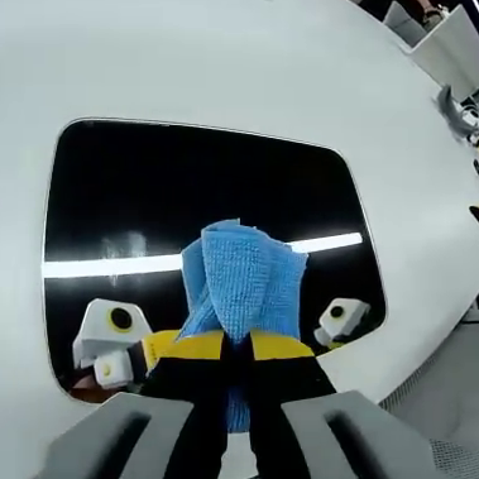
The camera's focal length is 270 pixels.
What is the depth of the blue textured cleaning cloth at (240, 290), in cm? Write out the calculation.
Physical size ≈ 5.5 cm
Endpoints: (236, 343), (247, 226)
Size in pixels = sqrt((247 - 236)^2 + (343 - 226)^2) = 118 px
Distance from the camera = focal length * physical size / size in pixels = 270 * 5.5 / 118 = 12.6 cm
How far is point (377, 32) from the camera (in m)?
0.697
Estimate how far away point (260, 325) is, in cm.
12.4
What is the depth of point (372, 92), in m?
0.354
